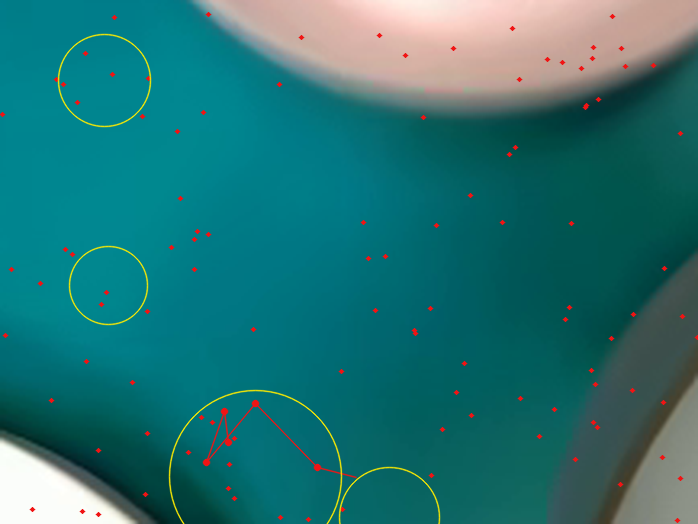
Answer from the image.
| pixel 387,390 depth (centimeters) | 21 |
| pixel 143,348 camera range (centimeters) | 22 |
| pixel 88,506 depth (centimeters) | 21 |
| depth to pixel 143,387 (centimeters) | 22 |
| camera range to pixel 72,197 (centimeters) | 21 |
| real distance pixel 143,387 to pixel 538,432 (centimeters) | 8 |
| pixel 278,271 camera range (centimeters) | 21 |
